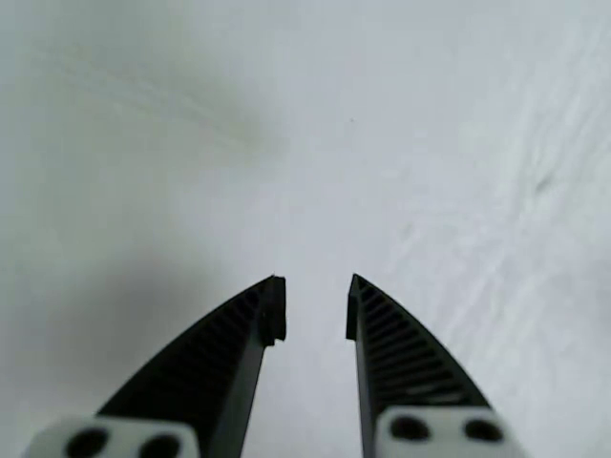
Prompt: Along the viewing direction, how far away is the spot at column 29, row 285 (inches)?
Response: 8.3 inches

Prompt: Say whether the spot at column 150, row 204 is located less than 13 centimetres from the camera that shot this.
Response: No

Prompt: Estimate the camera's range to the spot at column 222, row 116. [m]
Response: 0.192 metres

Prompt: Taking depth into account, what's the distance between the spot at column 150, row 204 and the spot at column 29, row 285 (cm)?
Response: 7.4 centimetres

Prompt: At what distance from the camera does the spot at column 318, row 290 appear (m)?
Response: 0.194 metres

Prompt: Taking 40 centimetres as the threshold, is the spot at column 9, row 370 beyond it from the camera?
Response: No

